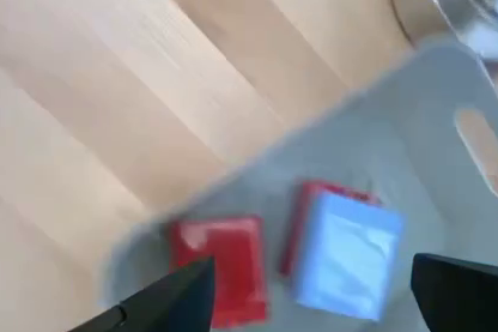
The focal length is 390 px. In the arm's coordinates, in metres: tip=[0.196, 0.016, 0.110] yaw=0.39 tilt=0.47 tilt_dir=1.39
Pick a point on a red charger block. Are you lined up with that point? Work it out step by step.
Red charger block: at (226, 239)
Going straight down, the gripper lands at: (256, 247)
Offset right in the picture ~ -0.015 m
Offset up in the picture ~ 0.004 m
Picture right, in the arm's axes = (cos(yaw), sin(yaw)) = (cos(0.39), sin(0.39)) = (0.925, 0.380)
Picture up, in the arm's axes = (-sin(yaw), cos(yaw)) = (-0.380, 0.925)
Move = offset right * picture right + offset up * picture up = -0.015 * (0.925, 0.380) + 0.004 * (-0.380, 0.925) = (-0.015, -0.002) m
Target = tip + move = (0.196, 0.016) + (-0.015, -0.002) = (0.181, 0.014) m
Distance to move = sqrt((-0.015)**2 + (-0.002)**2) = 0.015 m
Lined up (within 0.02 m)? 0.015 < 0.02, so yes
